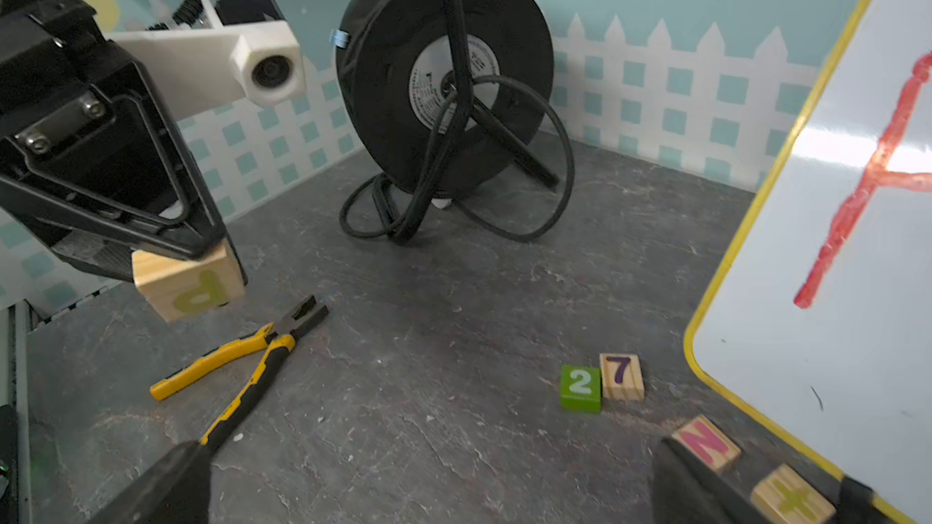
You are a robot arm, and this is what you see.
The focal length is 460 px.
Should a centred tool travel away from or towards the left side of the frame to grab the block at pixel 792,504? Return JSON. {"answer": "away from"}
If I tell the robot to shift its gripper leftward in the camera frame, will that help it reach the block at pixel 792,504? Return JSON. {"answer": "no"}
